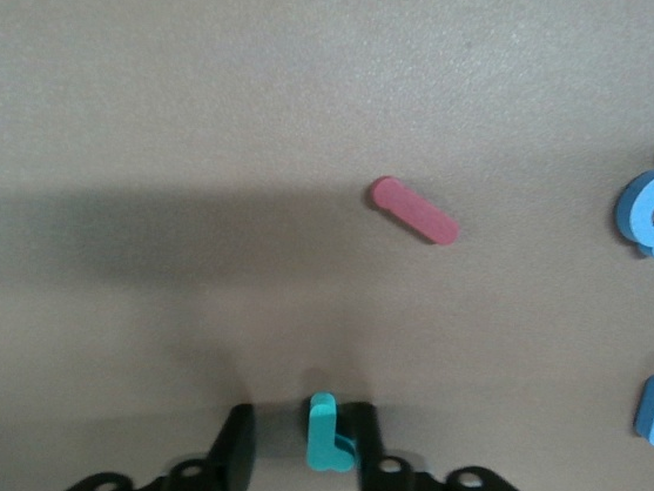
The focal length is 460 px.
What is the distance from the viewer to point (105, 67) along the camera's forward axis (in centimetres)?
13.0

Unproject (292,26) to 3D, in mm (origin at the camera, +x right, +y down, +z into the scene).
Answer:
(-10, -61, 129)

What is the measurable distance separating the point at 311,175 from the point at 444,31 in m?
0.056

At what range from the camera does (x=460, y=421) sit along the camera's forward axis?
15.8 centimetres

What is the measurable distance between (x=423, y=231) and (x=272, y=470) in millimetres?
100

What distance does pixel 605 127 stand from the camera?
0.137 meters

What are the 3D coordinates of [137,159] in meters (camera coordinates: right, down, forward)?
(-0.056, -0.025, 0.136)

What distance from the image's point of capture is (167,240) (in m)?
0.141

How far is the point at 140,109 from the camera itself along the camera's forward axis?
0.133 meters

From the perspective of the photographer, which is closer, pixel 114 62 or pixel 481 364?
pixel 114 62

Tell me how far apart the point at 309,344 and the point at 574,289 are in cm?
9.0

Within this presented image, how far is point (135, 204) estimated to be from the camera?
13.9 centimetres

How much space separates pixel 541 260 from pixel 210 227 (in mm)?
106

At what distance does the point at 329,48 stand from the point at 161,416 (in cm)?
13.0

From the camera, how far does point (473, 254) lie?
0.145m

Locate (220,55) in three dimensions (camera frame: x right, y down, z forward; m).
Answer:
(-0.030, -0.054, 0.130)

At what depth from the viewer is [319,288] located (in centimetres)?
14.6

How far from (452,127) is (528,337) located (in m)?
0.075

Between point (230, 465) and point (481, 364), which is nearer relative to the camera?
point (230, 465)

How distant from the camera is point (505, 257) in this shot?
14.5 cm

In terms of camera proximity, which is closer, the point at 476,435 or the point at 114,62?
the point at 114,62
